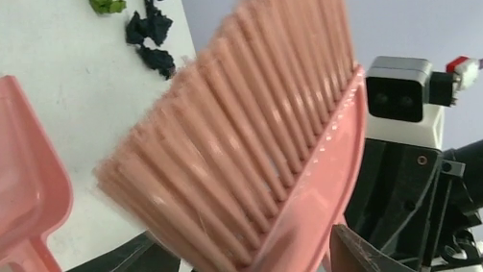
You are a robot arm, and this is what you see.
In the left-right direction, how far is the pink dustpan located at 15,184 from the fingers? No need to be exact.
Left 8 inches.
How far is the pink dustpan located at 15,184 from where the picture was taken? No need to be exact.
12 inches.
